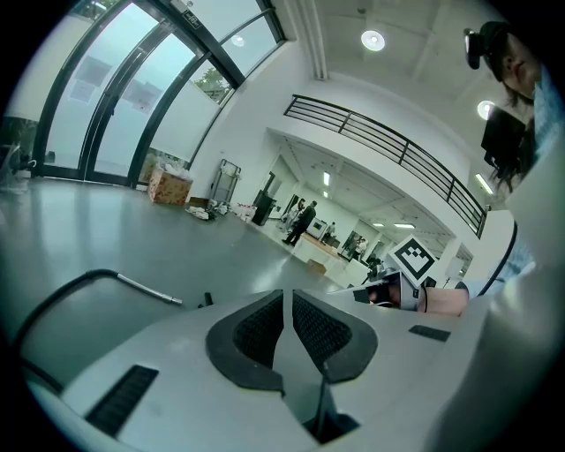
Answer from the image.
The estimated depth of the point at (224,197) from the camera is 9.8 ft.
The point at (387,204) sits 12.6 ft from the camera.
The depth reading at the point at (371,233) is 23.6 ft.
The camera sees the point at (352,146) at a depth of 8.1 ft.
